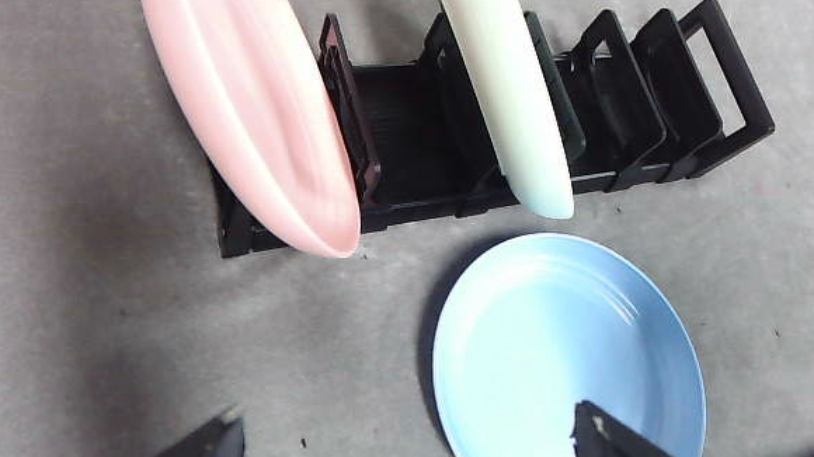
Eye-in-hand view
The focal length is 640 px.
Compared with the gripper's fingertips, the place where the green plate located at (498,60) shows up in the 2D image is higher.
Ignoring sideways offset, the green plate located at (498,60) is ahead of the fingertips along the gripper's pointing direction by 20.1 centimetres.
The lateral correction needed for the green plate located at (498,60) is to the right.
